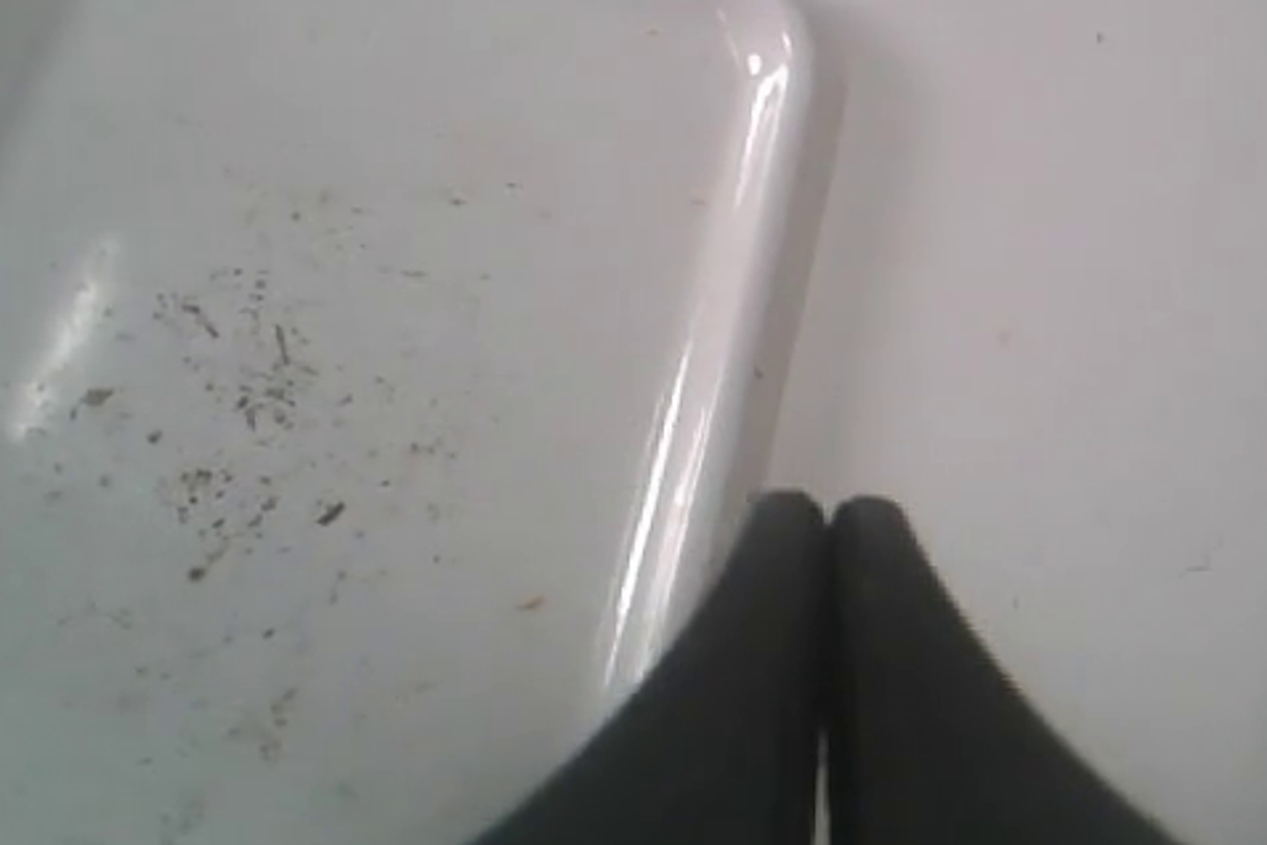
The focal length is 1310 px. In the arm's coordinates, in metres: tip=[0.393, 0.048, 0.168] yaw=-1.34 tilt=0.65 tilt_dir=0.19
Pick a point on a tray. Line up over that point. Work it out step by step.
Tray: at (737, 282)
Where the gripper would land: (779, 629)
Error right in the image ≈ -0.012 m
Error up in the image ≈ 0.075 m
Image right, in the arm's axes = (cos(yaw), sin(yaw)) = (cos(-1.34), sin(-1.34)) = (0.229, -0.973)
Image up, in the arm's axes = (-sin(yaw), cos(yaw)) = (0.973, 0.229)
Move = error right × image right + error up × image up = -0.012 × (0.229, -0.973) + 0.075 × (0.973, 0.229) = (0.070, 0.029) m
Goal = tip + move = (0.393, 0.048) + (0.070, 0.029) = (0.463, 0.077) m
Length of the move = √(0.070² + 0.029²) = 0.076 m
Lined up before moving (within 0.02 m)? 0.076 ≥ 0.02, so no
